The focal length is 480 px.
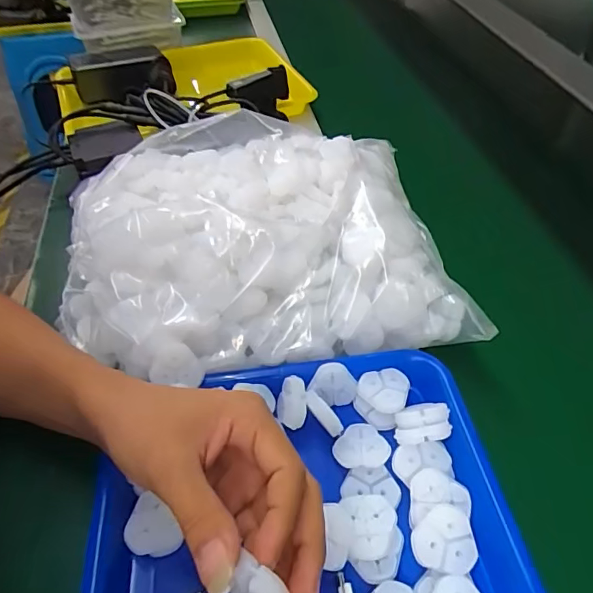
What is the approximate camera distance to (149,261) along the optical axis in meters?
0.377

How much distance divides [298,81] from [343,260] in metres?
0.398

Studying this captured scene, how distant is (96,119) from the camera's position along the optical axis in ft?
1.895

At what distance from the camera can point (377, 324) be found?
0.371m

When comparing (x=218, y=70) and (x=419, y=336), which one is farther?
(x=218, y=70)

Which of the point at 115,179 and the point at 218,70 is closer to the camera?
the point at 115,179

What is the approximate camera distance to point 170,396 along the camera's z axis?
258 millimetres

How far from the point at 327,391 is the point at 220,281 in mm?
113

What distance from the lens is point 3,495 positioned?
1.087 feet

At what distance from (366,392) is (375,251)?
107 mm

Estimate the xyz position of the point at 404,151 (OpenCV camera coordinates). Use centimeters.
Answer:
(39.5, -53.1, 177.0)

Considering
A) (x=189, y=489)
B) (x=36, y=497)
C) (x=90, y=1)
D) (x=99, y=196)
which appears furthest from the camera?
(x=90, y=1)

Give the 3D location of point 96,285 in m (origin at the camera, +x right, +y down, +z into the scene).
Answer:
(-0.162, -0.009, 0.391)

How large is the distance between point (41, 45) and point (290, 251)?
5.291 ft

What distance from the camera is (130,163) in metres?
0.481

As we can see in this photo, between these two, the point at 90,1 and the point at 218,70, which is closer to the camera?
the point at 90,1

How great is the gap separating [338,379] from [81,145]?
398mm

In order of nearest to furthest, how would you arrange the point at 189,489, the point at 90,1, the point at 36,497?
the point at 189,489 < the point at 36,497 < the point at 90,1

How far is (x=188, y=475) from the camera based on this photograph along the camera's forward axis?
22.4 centimetres

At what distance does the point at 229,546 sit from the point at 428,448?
0.169 metres

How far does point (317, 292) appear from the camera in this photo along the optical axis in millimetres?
388

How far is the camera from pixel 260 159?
0.416 meters

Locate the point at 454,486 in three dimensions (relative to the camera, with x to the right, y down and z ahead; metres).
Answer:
(0.097, 0.117, 0.298)
